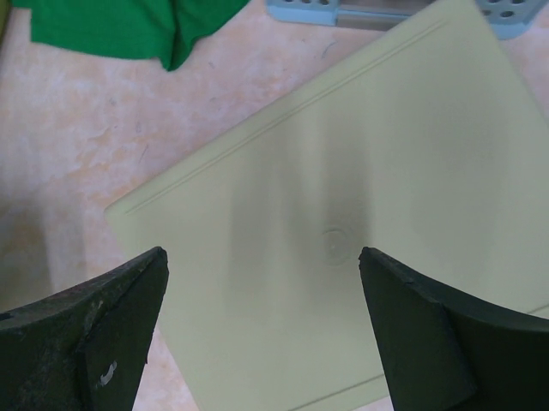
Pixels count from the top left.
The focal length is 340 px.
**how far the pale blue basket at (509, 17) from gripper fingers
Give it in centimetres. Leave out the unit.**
24.6

